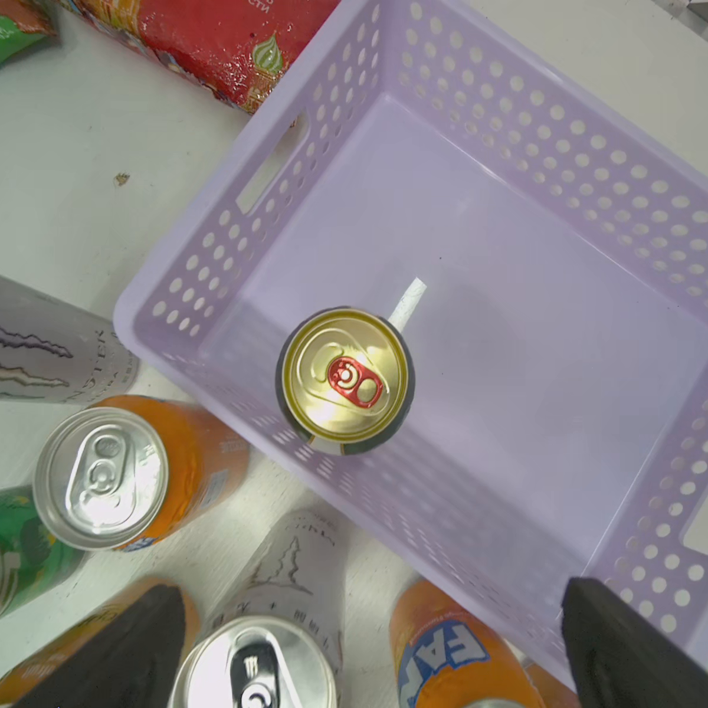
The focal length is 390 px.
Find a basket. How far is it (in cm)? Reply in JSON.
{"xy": [548, 153], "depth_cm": 25.6}
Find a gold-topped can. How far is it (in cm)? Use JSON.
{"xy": [344, 380], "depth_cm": 17.6}
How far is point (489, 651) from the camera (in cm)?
18.7
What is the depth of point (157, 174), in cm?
29.2
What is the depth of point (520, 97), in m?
0.237
